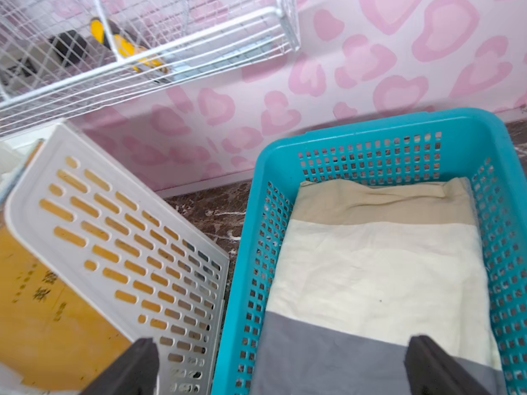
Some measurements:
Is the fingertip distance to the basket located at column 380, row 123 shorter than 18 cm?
no
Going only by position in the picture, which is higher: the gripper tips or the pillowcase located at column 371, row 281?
the pillowcase located at column 371, row 281
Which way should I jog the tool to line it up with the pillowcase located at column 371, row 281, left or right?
right
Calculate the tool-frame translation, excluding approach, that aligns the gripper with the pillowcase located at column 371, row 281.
right by 9.4 cm, then down by 11.7 cm
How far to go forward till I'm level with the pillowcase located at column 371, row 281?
about 16.0 cm
